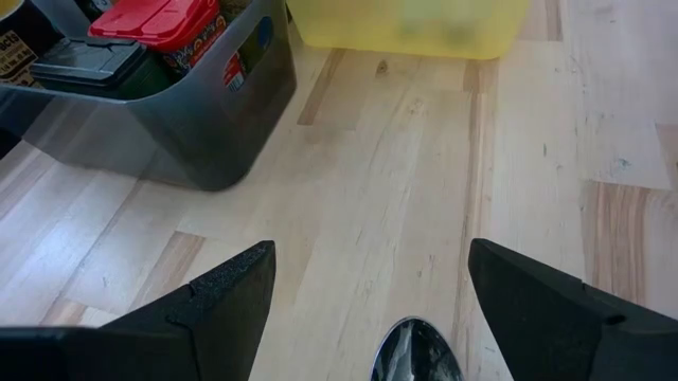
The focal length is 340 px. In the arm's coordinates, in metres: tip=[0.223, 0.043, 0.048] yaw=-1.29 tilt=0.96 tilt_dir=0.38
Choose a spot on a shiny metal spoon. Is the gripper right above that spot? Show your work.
Shiny metal spoon: pixel (415, 356)
Going straight down, the gripper lands at: (383, 311)
Error right in the picture ≈ 0.012 m
Error up in the picture ≈ -0.024 m
Picture right, in the arm's axes = (cos(yaw), sin(yaw)) = (cos(-1.29), sin(-1.29)) = (0.277, -0.961)
Picture up, in the arm's axes = (-sin(yaw), cos(yaw)) = (0.961, 0.277)
Move = error right × picture right + error up × picture up = 0.012 × (0.277, -0.961) + (-0.024) × (0.961, 0.277) = (-0.020, -0.018) m
Target = tip + move = (0.223, 0.043) + (-0.020, -0.018) = (0.203, 0.025) m
Length of the move = √((-0.020)² + (-0.018)²) = 0.027 m
Lined up (within 0.02 m)? 0.027 ≥ 0.02, so no
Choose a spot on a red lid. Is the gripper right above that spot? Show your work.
Red lid: pixel (163, 22)
Going straight down, the gripper lands at: (383, 311)
Error right in the picture ≈ -0.098 m
Error up in the picture ≈ 0.125 m
Picture right, in the arm's axes = (cos(yaw), sin(yaw)) = (cos(-1.29), sin(-1.29)) = (0.277, -0.961)
Picture up, in the arm's axes = (-sin(yaw), cos(yaw)) = (0.961, 0.277)
Move = error right × picture right + error up × picture up = -0.098 × (0.277, -0.961) + 0.125 × (0.961, 0.277) = (0.093, 0.129) m
Target = tip + move = (0.223, 0.043) + (0.093, 0.129) = (0.316, 0.172) m
Length of the move = √(0.093² + 0.129²) = 0.159 m
Lined up (within 0.02 m)? 0.159 ≥ 0.02, so no
